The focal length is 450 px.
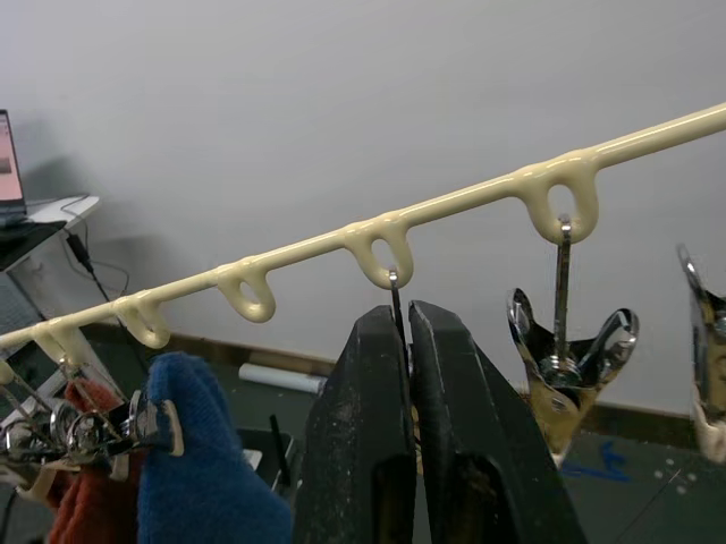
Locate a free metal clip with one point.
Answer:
(564, 355)

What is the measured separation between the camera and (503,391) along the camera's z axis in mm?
70

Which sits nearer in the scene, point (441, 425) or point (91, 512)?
point (441, 425)

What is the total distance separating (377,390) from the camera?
2.69 inches

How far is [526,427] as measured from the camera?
65 millimetres

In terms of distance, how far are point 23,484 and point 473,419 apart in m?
0.173

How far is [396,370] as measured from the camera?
0.238 feet

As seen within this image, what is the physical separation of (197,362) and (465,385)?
139 millimetres

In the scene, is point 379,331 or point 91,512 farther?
point 91,512

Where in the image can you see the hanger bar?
(465, 204)

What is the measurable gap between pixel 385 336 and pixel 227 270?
90 mm

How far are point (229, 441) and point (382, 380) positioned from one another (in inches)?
5.05

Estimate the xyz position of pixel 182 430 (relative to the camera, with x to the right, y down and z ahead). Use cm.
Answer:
(-6.8, 6.1, 16.4)

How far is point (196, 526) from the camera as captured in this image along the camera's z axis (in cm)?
15.5

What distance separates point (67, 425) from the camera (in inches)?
5.90

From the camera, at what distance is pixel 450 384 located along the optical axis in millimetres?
70

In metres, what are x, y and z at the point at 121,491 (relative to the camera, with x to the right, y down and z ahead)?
(-0.086, 0.080, 0.155)

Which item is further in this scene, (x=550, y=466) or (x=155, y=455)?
(x=155, y=455)

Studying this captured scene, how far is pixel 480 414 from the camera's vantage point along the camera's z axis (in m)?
0.065
